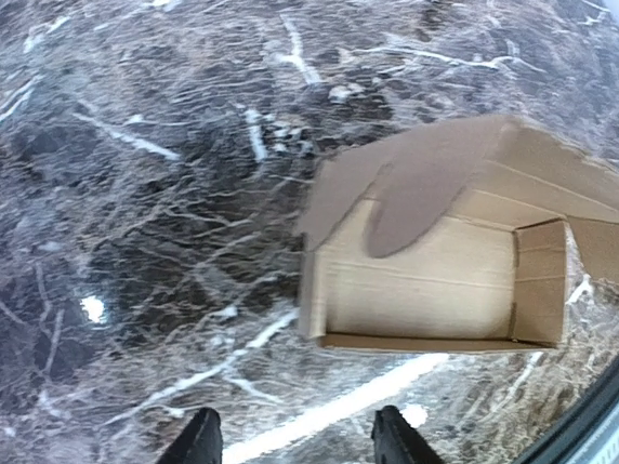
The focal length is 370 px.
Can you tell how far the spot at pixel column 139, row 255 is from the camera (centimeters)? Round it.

Roughly 21 cm.

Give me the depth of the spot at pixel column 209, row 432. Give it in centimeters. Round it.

Roughly 8 cm.

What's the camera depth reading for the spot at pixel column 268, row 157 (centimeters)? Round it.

Roughly 24 cm.

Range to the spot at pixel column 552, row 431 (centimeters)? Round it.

Roughly 25 cm.

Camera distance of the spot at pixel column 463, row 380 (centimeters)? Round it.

Roughly 24 cm.

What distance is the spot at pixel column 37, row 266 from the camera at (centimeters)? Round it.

Roughly 19 cm.

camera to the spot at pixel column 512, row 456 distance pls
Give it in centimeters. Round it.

Roughly 24 cm.

